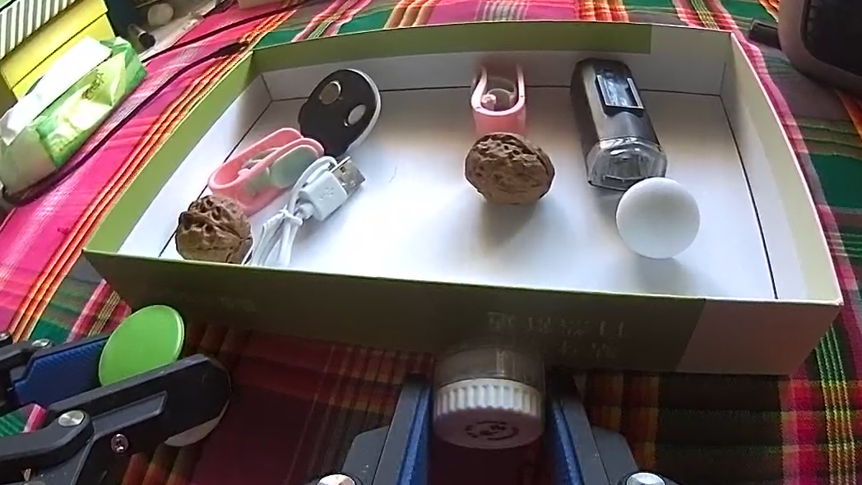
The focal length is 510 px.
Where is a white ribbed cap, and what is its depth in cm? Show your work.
Position in the image: (484, 414)
Edge pixels: (433, 413), (541, 413)
Size in the image = 541 - 433 = 108 px
Physical size ≈ 2.3 cm
Depth = focal length × physical size / size in the image = 510 × 2.3 / 108 = 10.9 cm
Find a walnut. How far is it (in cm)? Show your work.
Position in the image: (507, 169)
Edge pixels: (464, 164), (554, 172)
Size in the image = √((554 - 464)² + (172 - 164)²) = 90 px
Physical size ≈ 3.0 cm
Depth = focal length × physical size / size in the image = 510 × 3.0 / 90 = 17.0 cm
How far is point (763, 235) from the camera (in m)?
0.156
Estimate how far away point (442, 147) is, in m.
0.207
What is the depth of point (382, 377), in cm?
14.2
